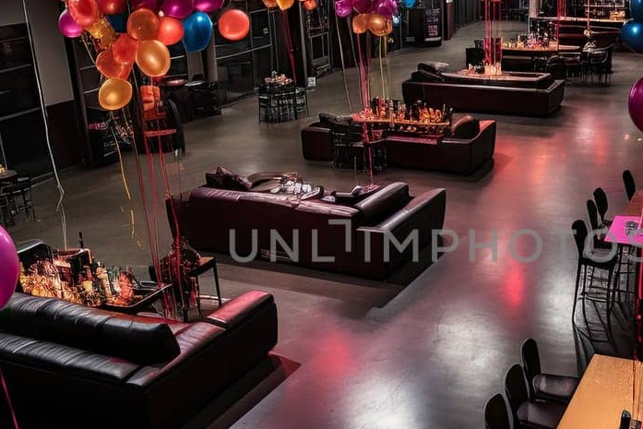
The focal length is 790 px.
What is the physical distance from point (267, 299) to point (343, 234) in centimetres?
175

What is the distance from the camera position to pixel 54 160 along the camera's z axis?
12.9 meters

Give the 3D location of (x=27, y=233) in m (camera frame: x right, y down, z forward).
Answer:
(-3.51, 0.25, 10.26)

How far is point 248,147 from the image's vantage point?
1367 cm

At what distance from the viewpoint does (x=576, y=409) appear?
4354 mm

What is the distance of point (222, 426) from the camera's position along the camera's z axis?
588 cm

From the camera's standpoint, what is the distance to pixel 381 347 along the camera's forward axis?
681 centimetres

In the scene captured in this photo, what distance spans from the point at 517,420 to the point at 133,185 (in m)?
8.08

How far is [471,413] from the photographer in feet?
18.8

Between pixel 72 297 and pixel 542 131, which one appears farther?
pixel 542 131

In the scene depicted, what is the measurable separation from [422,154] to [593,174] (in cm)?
253

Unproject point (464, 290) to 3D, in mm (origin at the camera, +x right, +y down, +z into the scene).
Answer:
(1435, 755, 7758)

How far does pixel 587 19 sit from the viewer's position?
848 inches

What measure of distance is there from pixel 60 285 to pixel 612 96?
42.0 feet

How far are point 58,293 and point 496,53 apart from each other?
12.2 meters

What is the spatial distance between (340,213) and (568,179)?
4.35m

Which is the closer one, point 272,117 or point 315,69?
point 272,117

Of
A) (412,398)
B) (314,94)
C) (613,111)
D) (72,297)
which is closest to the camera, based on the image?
(412,398)

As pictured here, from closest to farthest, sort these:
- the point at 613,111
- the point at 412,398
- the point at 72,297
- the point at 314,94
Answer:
the point at 412,398
the point at 72,297
the point at 613,111
the point at 314,94

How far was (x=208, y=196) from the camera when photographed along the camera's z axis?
30.1ft

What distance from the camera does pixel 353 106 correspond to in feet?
52.5

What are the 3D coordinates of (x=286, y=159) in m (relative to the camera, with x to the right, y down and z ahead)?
(-0.51, -0.88, 12.86)
